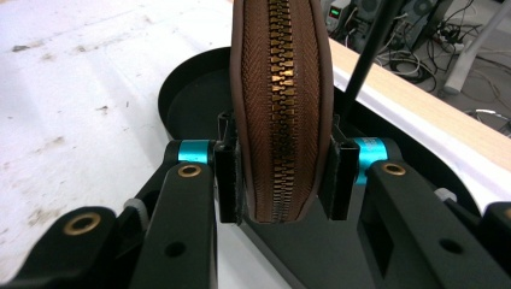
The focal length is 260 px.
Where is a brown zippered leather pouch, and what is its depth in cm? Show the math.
Location: (281, 60)
Endpoints: (235, 111), (332, 111)
Apparent size = 332 - 235 = 97 px
Actual size ≈ 3.1 cm
Distance = focal length * actual size / apparent size = 260 * 3.1 / 97 = 8.3 cm
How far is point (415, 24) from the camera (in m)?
1.31
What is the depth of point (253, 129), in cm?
8.3
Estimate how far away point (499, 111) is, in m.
1.19
